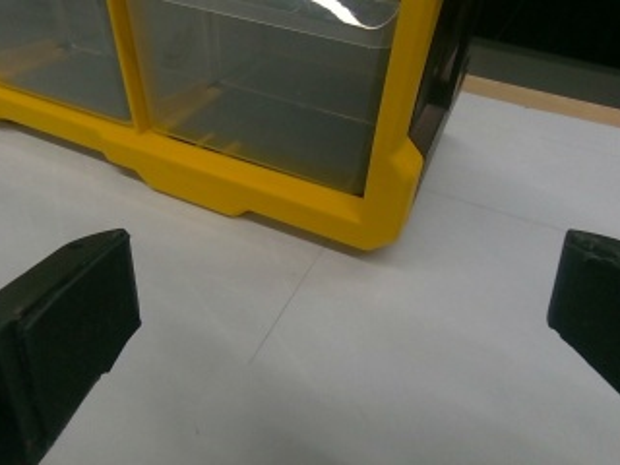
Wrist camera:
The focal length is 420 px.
Which one is less deep in the scene, pixel (407, 66) or pixel (427, 181)?
pixel (407, 66)
Kindly provide the distance between pixel (245, 425) and pixel (427, 181). Use m.
0.166
Depth ordering question: pixel (90, 444) in front of pixel (347, 70) relative to the camera? (Y/N)
Y.
Can you tell how far pixel (574, 388) is from the camera (m)?
0.150
Is the gap between the camera and pixel (245, 425) smaller than 0.3 metres? (Y/N)
Y.
From this vantage point, how far off is pixel (442, 173) (m)?
0.248
